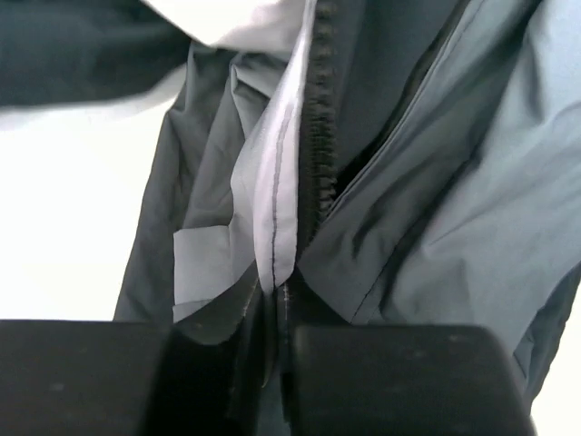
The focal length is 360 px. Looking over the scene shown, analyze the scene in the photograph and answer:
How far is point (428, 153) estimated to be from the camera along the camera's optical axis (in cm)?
17.5

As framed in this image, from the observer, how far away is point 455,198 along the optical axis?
0.174m

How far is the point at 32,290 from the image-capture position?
210 mm

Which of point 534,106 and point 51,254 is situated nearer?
point 534,106

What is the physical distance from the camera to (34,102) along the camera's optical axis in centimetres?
20.3

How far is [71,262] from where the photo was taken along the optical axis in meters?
0.210

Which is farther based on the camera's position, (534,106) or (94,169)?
(94,169)

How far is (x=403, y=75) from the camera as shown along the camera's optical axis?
163mm

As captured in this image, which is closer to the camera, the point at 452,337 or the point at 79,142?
the point at 452,337

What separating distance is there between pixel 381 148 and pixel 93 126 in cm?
16.6

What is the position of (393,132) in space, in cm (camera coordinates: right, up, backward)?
(4.8, 4.3, -16.7)

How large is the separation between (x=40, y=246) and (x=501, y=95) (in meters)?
0.266

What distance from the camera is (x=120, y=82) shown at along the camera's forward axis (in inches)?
7.71

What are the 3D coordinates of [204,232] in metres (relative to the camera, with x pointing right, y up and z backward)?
(-0.044, -0.004, -0.182)

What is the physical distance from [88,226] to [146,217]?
0.047 meters

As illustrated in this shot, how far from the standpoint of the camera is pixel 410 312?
18.3cm

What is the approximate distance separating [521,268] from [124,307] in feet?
0.679

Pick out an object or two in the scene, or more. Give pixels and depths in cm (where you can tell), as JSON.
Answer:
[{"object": "jacket", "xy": [436, 182], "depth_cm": 18.0}, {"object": "black zipper teeth", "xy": [320, 118]}]
